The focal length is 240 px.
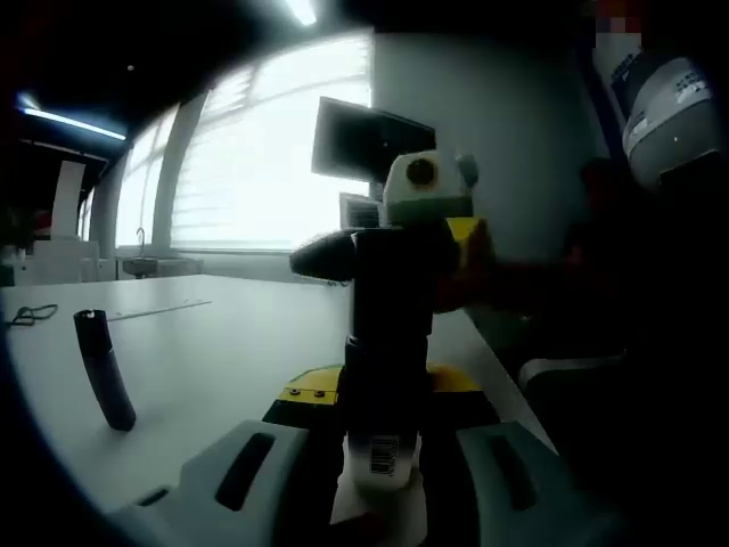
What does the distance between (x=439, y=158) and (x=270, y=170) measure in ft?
5.062

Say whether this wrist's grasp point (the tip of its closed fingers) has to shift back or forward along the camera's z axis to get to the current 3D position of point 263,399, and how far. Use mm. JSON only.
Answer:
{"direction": "forward", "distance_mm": 43}

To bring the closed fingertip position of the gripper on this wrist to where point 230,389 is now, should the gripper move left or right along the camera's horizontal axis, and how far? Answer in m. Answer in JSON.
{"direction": "left", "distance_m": 0.126}

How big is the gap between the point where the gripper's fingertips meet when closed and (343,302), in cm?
49.6

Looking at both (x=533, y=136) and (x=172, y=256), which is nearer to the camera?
(x=533, y=136)

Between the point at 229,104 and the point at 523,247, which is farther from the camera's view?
the point at 229,104

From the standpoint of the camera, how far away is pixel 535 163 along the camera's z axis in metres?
1.072

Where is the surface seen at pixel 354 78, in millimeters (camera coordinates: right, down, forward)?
(-124, -1297, 1315)

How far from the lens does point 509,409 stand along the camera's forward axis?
5.76 inches

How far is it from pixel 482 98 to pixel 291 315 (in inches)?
61.88

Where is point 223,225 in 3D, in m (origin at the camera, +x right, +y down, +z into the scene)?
(-1.092, -0.291, 1.522)

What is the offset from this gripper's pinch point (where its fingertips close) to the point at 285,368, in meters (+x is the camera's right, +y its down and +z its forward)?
(-0.091, 0.061, 0.107)

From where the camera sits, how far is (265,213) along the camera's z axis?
1.437m

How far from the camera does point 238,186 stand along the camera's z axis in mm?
1491

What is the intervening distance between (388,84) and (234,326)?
5.270 ft

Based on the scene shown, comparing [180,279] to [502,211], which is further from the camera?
[502,211]

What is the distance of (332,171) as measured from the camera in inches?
36.32

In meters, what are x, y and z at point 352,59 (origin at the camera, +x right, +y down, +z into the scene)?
(-0.150, -1.530, 1.324)

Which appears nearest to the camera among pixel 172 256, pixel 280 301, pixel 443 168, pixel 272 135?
pixel 443 168

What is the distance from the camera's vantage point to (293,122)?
1.400m

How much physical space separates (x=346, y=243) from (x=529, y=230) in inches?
52.25

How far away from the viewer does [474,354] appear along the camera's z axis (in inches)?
10.60

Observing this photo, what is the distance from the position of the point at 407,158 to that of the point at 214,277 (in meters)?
1.165

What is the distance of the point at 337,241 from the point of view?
0.312 ft

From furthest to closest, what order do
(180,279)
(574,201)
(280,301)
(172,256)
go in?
(172,256) > (574,201) > (180,279) > (280,301)

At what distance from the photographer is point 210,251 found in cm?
152.6

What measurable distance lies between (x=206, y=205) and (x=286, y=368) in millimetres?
1913
